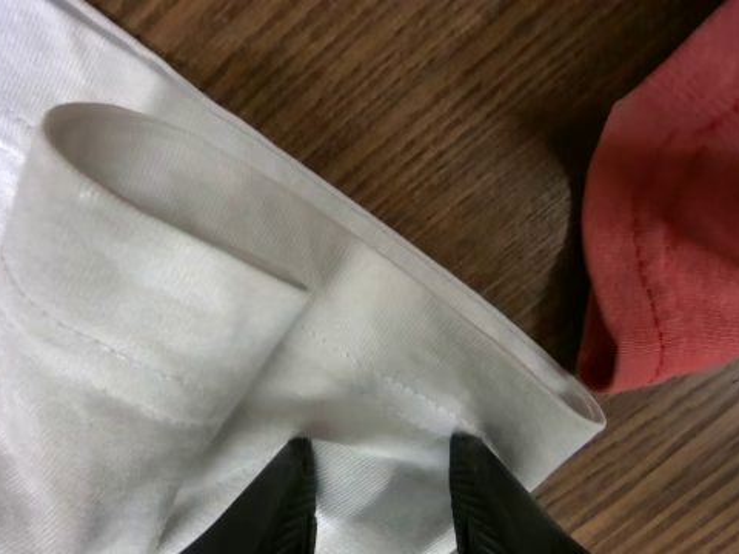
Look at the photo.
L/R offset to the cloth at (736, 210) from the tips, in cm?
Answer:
Right: 5.3 centimetres.
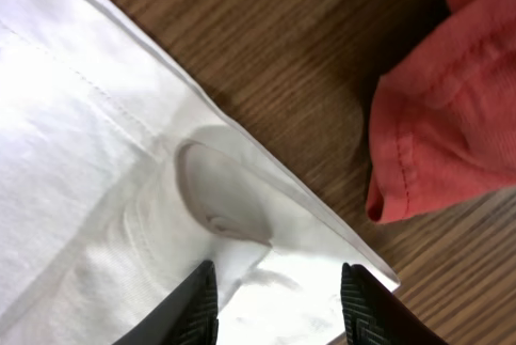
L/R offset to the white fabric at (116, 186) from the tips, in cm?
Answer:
Left: 5.5 centimetres.
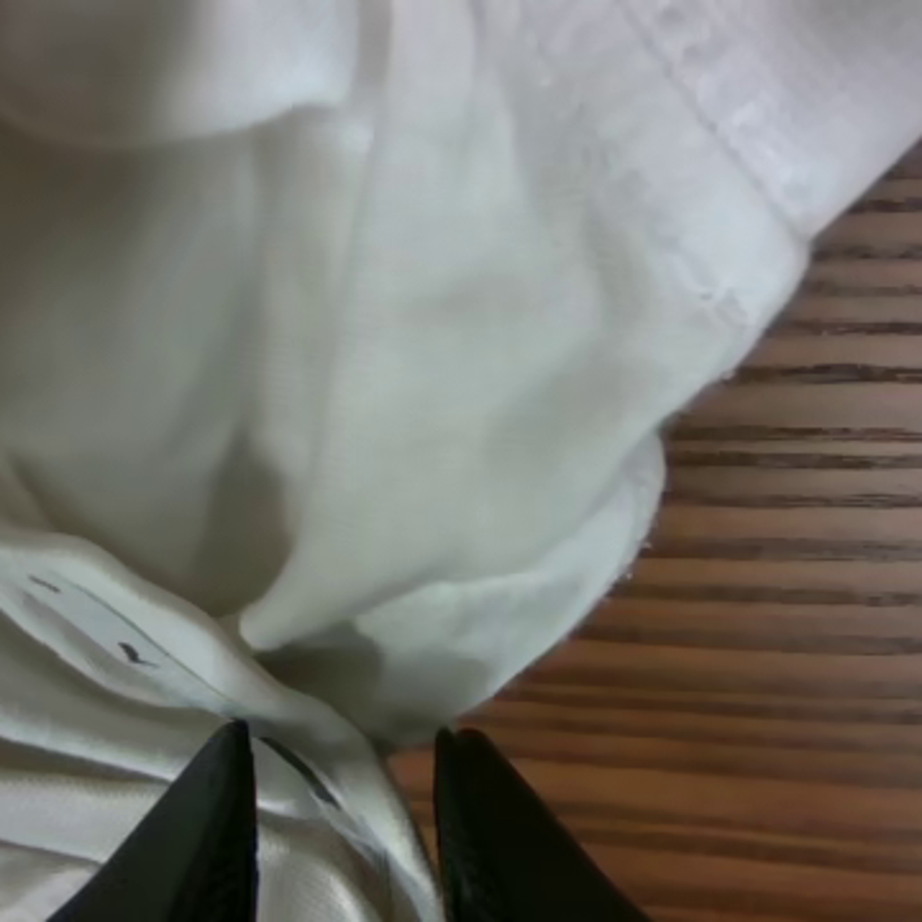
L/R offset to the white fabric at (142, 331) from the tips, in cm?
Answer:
Left: 2.7 centimetres.
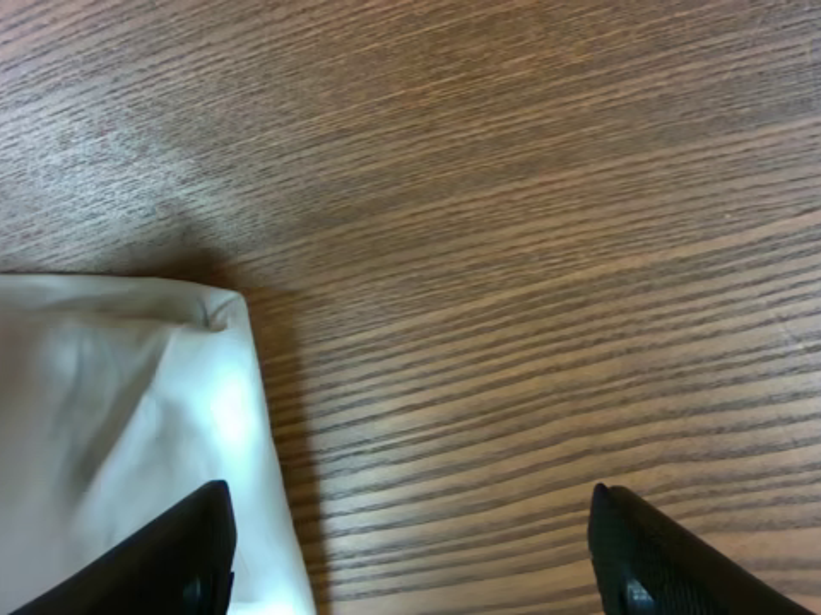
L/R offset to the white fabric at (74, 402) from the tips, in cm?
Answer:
Left: 12.5 centimetres.
